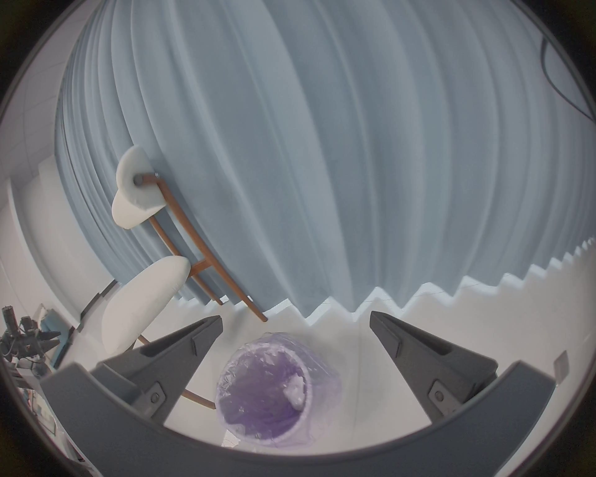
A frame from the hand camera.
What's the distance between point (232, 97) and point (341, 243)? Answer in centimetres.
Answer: about 43.5 cm
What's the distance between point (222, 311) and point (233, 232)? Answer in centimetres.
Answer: about 54.8 cm
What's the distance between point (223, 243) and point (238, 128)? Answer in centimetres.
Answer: about 35.9 cm
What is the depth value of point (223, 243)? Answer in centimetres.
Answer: about 51.8 cm
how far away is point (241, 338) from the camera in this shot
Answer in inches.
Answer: about 24.9 in
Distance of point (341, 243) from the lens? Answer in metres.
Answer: about 0.388 m
